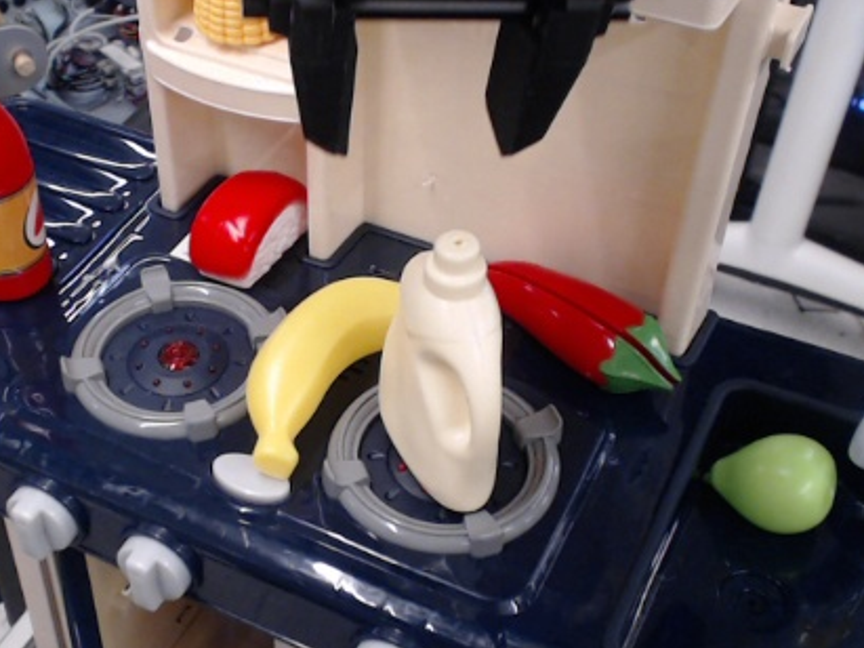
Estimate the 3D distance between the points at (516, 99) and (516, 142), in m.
0.011
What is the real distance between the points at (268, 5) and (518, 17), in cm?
6.5
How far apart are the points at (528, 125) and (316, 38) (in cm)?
6.7
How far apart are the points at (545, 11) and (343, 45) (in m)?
0.052
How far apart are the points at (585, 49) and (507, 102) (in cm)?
3.4
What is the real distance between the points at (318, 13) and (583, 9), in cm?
6.7
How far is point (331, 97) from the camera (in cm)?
33.2
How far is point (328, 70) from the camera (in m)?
0.324
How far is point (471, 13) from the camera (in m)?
0.328
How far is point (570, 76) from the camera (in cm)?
33.6
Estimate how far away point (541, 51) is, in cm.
32.8
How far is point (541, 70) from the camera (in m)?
0.333
